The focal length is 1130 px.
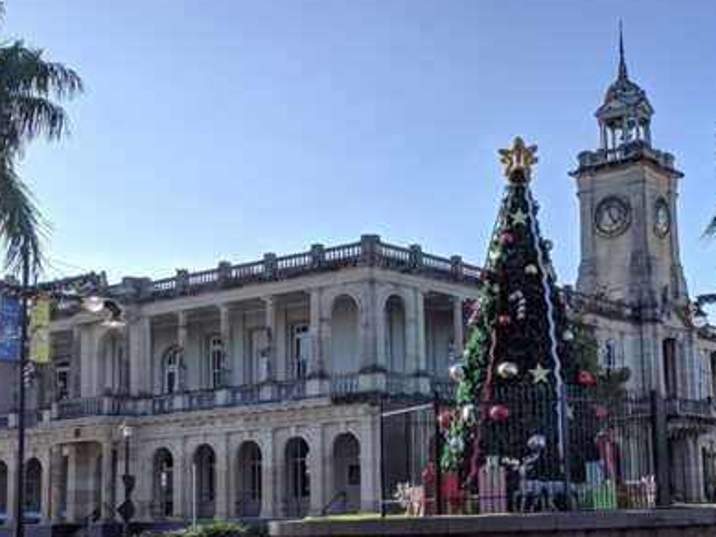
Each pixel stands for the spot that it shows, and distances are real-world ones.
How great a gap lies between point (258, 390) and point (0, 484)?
18.2 m

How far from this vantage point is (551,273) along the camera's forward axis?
18.5 metres

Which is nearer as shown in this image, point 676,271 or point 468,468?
point 468,468

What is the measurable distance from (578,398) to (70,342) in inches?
1704

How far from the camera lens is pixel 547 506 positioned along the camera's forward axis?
54.4 ft

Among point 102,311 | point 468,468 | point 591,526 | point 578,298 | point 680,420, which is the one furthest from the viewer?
point 680,420

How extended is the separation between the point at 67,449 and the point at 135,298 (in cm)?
758

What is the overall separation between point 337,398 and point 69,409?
14.9 m

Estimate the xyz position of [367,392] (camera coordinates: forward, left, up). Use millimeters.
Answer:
(43575, -381, -4782)

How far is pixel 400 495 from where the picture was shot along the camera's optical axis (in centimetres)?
1753

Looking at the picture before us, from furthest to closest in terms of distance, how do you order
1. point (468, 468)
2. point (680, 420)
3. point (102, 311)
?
1. point (680, 420)
2. point (102, 311)
3. point (468, 468)

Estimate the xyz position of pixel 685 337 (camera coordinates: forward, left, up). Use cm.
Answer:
(5918, -1759, -367)

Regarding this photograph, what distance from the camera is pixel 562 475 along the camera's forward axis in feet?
55.6

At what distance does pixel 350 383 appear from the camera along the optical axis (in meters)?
44.8

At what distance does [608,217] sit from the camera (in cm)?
5701

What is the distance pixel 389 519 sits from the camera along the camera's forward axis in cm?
1527

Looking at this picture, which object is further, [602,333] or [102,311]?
[602,333]

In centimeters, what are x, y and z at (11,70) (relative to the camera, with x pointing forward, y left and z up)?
(2432, 688, 394)

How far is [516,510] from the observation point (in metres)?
16.7

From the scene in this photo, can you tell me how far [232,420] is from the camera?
47.9 m

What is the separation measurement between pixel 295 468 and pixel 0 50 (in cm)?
2677

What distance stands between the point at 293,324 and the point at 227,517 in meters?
9.63

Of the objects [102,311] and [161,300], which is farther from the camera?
[161,300]
